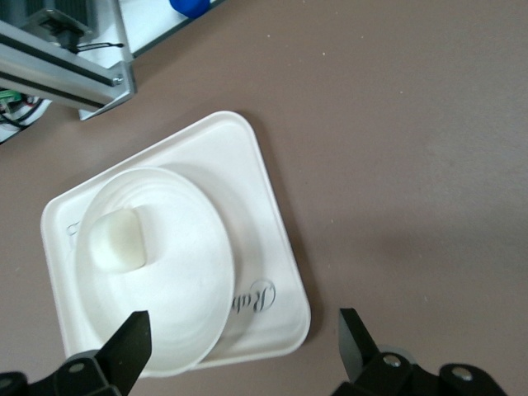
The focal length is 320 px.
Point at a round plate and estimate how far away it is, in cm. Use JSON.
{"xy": [184, 285], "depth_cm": 32.2}
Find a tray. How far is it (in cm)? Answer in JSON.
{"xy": [215, 153], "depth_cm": 30.6}
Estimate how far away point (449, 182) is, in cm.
23.3
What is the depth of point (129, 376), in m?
0.125
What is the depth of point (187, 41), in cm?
32.6
